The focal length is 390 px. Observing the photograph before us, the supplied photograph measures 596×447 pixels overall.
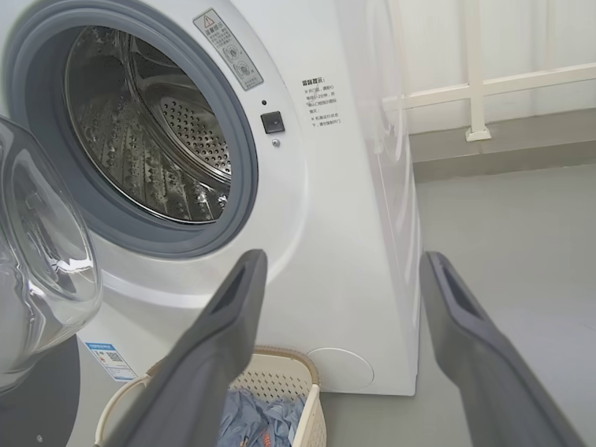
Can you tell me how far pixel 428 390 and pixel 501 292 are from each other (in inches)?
9.82

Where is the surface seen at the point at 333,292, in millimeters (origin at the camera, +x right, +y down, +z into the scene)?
(43, 88, 489)

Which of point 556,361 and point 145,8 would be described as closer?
point 145,8

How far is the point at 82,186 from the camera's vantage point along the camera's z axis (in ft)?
1.844

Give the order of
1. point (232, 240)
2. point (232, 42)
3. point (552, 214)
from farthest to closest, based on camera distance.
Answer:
point (552, 214) > point (232, 240) > point (232, 42)

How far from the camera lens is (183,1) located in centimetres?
35.4

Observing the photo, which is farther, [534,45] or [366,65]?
[534,45]

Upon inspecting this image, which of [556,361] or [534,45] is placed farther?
[534,45]

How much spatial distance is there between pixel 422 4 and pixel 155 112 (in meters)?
0.724

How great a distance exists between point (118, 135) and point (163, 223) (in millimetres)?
215

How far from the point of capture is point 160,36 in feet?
1.237

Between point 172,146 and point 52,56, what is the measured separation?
335 mm

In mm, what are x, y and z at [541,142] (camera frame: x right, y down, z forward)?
(653, -216, 974)

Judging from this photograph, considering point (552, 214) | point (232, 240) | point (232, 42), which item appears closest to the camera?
point (232, 42)

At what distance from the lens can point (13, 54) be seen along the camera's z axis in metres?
0.444

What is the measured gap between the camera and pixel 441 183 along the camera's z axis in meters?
1.079

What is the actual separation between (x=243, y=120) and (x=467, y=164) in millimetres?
831

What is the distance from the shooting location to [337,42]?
1.054 feet

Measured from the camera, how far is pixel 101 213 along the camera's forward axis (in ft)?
1.839

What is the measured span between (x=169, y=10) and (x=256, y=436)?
1.703 ft

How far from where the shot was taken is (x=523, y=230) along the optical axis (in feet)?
2.706

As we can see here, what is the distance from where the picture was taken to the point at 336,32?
0.317 meters

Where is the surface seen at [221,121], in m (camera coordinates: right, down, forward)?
(-0.081, -0.107, 0.409)
